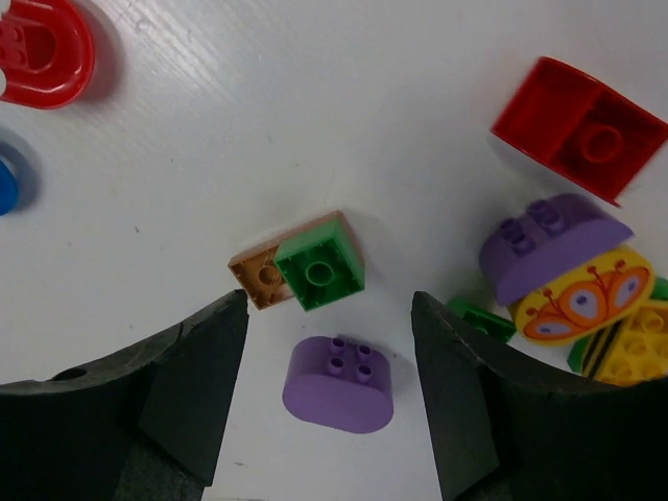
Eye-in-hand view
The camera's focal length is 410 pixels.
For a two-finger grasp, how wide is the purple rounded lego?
6 cm
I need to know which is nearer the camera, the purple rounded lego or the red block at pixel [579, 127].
The red block
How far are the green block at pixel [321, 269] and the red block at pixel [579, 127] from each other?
12 cm
